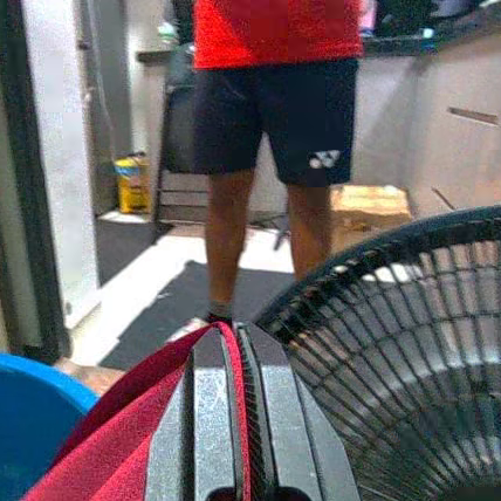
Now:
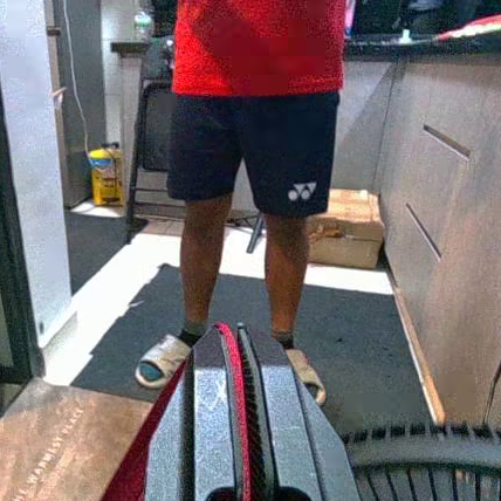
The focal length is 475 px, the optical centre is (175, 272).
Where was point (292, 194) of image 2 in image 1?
[314, 162]
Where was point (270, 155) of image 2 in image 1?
[291, 123]
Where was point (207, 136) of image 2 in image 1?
[229, 108]
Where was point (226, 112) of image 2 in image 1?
[246, 84]
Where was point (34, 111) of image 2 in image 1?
[62, 95]
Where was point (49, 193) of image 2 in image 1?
[76, 176]
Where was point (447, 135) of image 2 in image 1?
[473, 109]
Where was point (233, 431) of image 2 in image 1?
on the gripper
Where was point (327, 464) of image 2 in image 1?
on the gripper
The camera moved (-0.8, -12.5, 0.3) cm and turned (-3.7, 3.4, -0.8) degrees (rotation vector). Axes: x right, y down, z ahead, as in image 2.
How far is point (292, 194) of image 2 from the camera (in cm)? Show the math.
Same point in image 1: (314, 162)
Lens distortion: small
Corrected for the turn = (314, 162) rotated by (3.7, -3.4, 0.8) degrees = (288, 133)
Shift in y = 133 − 194 = -61 px
Pixels from centre = 133 − 272 = -139 px
Depth = (focal length × move down − pixels from centre × move ahead) ÷ shift = (475 × (-12.5) − (-139) × 0.3) ÷ (-61) = (-5937.5 − (-41.7)) ÷ (-61) = -5895.8 ÷ (-61) = 96.7 cm
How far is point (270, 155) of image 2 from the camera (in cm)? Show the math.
Same point in image 1: (291, 123)
Lens distortion: small
Corrected for the turn = (291, 123) rotated by (3.7, -3.4, 0.8) degrees = (266, 92)
Shift in y = 92 − 155 = -63 px
Pixels from centre = 92 − 272 = -180 px
Depth = (focal length × move down − pixels from centre × move ahead) ÷ shift = (475 × (-12.5) − (-180) × 0.3) ÷ (-63) = (-5937.5 − (-54)) ÷ (-63) = -5883.5 ÷ (-63) = 93.4 cm
